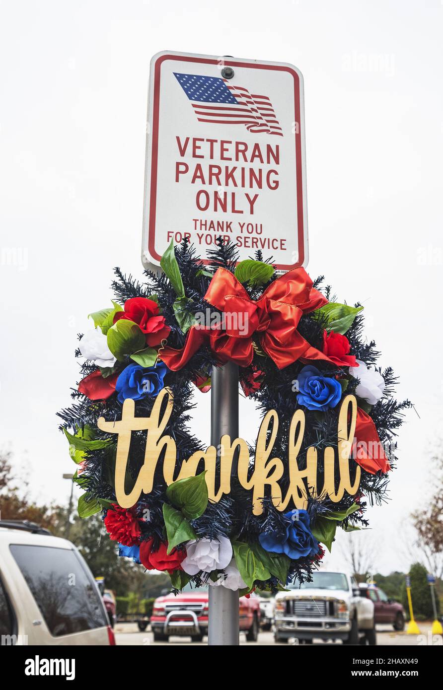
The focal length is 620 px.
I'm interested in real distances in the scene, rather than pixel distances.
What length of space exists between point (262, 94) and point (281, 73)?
11 cm

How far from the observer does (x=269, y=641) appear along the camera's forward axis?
15.2 meters

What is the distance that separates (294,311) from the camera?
5.06ft

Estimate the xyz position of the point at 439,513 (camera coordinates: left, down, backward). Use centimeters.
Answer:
(-868, 671, -2450)

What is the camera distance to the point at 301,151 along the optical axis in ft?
6.50

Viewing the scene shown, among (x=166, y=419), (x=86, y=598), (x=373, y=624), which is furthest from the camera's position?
(x=373, y=624)

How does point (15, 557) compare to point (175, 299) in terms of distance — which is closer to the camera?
point (175, 299)

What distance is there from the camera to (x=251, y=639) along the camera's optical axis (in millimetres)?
14617

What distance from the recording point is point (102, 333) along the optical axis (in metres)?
1.64

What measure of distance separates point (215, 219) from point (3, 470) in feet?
90.2

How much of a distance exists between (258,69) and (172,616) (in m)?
13.4

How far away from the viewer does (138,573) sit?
135ft

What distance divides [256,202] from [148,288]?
0.45m

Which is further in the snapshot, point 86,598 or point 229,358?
point 86,598

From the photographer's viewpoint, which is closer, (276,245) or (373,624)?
(276,245)

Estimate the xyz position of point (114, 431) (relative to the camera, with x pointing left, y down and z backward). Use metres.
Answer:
(0.25, 0.20, -1.43)

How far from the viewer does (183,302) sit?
158 cm

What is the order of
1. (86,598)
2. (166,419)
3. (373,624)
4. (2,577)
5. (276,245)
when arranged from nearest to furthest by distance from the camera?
(166,419) < (276,245) < (2,577) < (86,598) < (373,624)

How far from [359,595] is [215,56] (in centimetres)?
1355

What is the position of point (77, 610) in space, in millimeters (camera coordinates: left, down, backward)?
(877, 1616, -3744)

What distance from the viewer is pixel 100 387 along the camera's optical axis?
1.58m

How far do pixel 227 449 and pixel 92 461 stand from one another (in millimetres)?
334

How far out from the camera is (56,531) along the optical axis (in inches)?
1363
